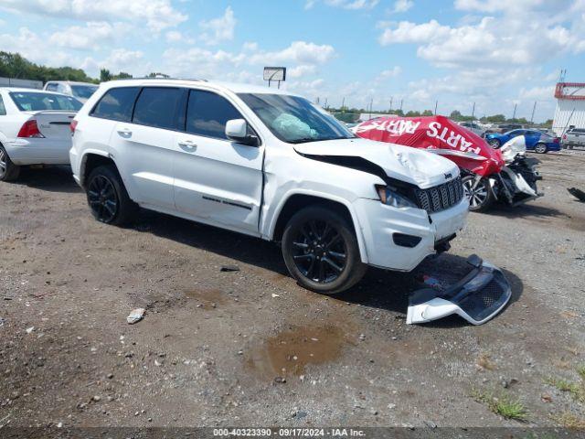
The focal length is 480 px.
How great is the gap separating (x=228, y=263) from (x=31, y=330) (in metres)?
2.10

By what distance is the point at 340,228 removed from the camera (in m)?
4.21

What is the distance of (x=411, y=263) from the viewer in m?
4.12

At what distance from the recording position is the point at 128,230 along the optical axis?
6.11m

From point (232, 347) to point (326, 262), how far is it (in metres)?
1.27

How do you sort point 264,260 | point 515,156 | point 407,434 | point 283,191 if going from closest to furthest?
point 407,434, point 283,191, point 264,260, point 515,156

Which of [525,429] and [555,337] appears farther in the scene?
[555,337]

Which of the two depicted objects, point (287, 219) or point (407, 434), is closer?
point (407, 434)

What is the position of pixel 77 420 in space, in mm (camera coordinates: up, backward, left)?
(-1125, -2719, 1207)

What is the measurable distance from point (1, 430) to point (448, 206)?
151 inches

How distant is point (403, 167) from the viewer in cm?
421

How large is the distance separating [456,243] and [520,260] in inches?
33.0

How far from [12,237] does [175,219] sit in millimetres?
1982

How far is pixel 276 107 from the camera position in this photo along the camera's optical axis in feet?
16.8

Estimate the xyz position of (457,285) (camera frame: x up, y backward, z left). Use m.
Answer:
(-0.62, -4.52, -1.54)

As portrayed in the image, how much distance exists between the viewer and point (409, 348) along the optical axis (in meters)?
3.71

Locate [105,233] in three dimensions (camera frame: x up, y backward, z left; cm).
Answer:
(-17, -595, 229)

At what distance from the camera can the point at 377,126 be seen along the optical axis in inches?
396

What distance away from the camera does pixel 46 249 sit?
211 inches

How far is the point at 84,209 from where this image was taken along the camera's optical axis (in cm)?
705

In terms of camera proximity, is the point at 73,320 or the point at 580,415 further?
the point at 73,320

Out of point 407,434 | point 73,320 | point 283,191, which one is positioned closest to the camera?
point 407,434

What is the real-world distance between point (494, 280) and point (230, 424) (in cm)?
318
